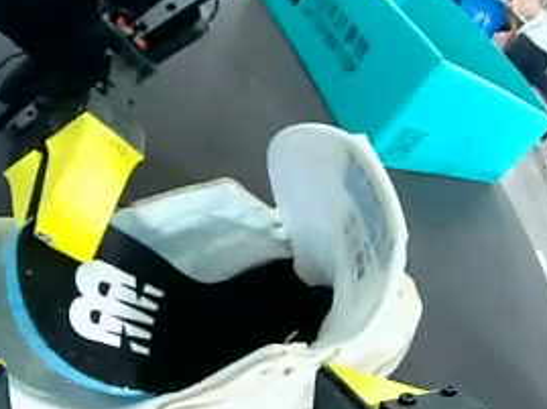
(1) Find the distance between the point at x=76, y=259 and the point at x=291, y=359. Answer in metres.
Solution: about 0.080 metres
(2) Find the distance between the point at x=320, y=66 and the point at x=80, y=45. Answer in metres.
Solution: about 0.363 metres
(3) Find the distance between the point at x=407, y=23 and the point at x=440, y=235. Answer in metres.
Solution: about 0.213 metres
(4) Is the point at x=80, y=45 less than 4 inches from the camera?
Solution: nope
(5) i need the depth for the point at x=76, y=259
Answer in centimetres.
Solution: about 12.7 centimetres
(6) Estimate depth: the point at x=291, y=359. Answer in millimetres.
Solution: about 140 millimetres
